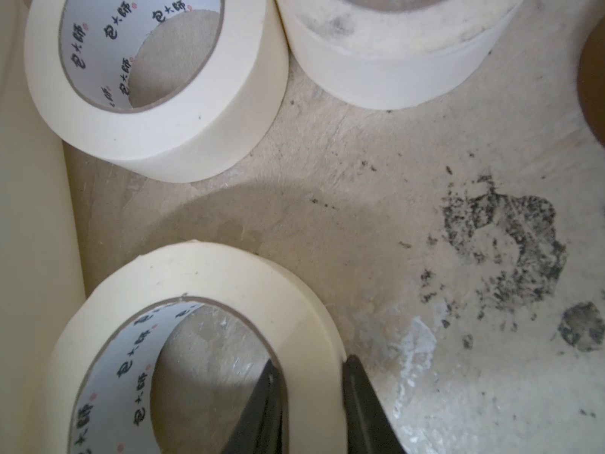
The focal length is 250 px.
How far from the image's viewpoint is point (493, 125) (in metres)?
0.117

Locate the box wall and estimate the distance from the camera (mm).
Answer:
[8, 235], 106 mm

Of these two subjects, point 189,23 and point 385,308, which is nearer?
point 385,308

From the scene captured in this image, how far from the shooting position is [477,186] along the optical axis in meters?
0.116

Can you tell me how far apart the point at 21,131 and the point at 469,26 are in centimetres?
19.6

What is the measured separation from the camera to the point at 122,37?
144 millimetres

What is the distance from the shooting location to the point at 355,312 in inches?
4.73

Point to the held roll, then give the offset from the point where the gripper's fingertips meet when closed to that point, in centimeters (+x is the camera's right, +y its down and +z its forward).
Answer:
(224, 274), offset (-3.2, -3.4, 0.0)

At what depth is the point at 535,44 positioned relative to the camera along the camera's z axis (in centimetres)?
11.7

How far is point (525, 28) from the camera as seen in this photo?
11.8 cm

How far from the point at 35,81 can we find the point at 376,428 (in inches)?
7.21

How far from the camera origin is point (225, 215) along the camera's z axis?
0.136m

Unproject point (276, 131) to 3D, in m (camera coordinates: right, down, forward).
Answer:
(-0.013, -0.047, 0.135)

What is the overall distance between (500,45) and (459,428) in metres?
0.166

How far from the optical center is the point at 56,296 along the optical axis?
4.73 inches

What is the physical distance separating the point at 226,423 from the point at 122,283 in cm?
8.0

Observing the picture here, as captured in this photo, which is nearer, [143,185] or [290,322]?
[290,322]

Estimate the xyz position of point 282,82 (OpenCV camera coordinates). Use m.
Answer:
(-0.010, -0.068, 0.128)

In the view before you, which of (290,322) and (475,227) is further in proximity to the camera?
(475,227)
